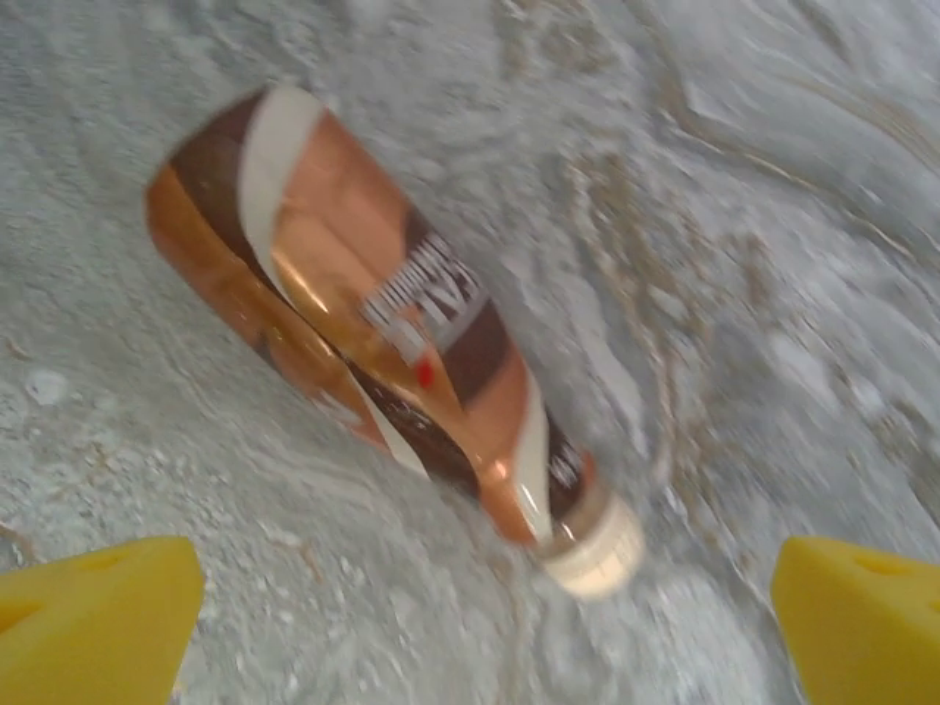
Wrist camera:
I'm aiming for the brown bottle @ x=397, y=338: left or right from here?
left
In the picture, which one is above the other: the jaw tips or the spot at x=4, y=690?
The jaw tips.
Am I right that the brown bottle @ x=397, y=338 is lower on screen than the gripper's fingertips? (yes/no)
No.
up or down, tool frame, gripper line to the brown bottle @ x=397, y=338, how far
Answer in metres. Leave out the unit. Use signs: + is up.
+0.016
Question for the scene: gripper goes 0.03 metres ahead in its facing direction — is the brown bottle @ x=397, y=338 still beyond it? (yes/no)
Yes.
